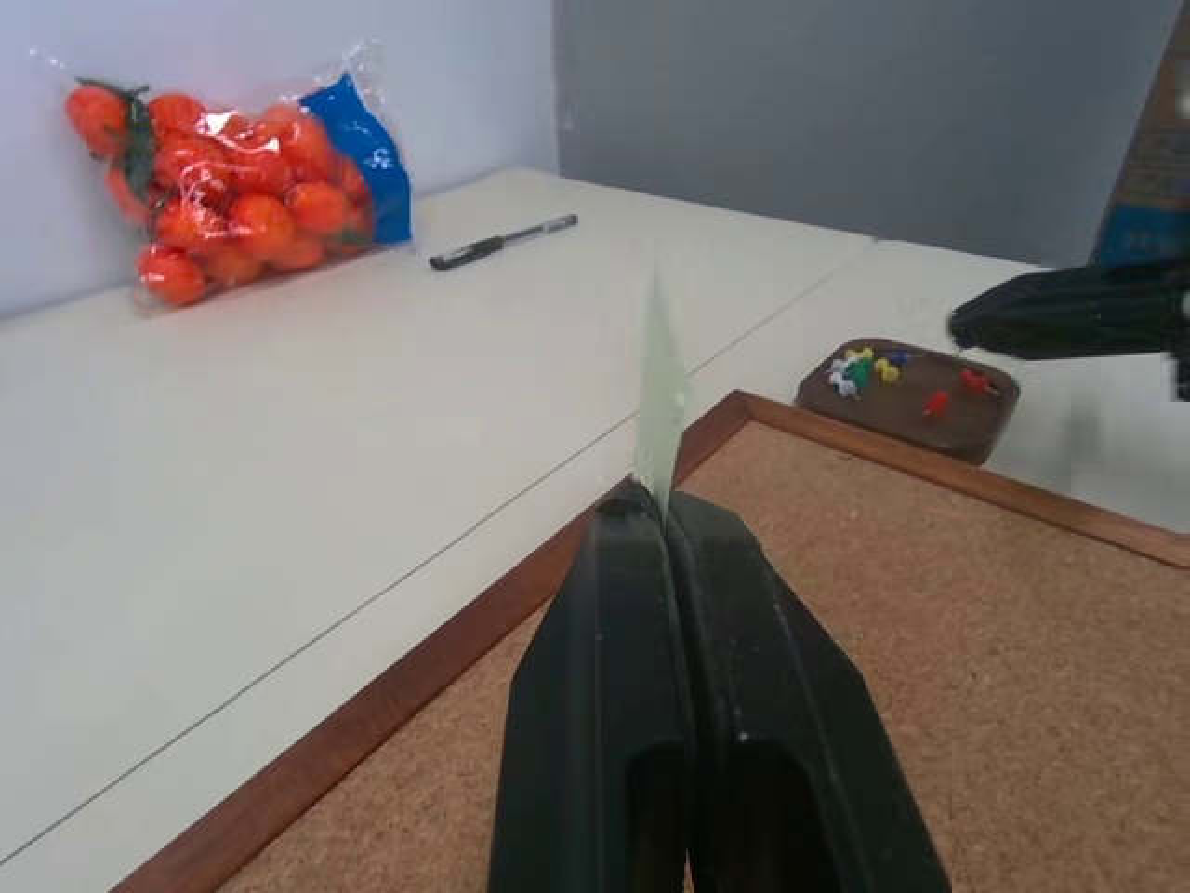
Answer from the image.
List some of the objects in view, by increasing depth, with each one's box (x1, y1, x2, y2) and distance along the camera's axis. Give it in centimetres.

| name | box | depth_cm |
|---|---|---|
| cork board | [219, 422, 1190, 893] | 20.7 |
| brown tray | [796, 339, 1019, 465] | 31.2 |
| push pin | [922, 391, 950, 419] | 32.3 |
| push pin | [961, 368, 1000, 396] | 33.7 |
| bag of oranges | [65, 69, 411, 309] | 47.3 |
| black pen | [430, 214, 578, 272] | 55.2 |

